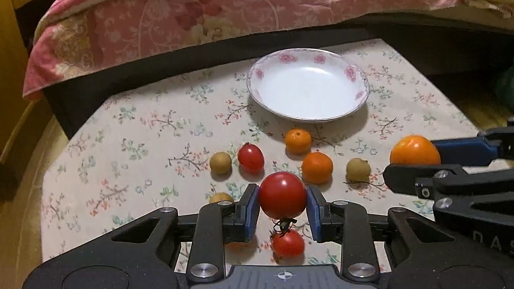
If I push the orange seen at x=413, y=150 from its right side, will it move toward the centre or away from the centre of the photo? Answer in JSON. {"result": "toward the centre"}
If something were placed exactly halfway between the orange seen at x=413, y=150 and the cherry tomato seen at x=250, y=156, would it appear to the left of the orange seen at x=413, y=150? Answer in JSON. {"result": "yes"}
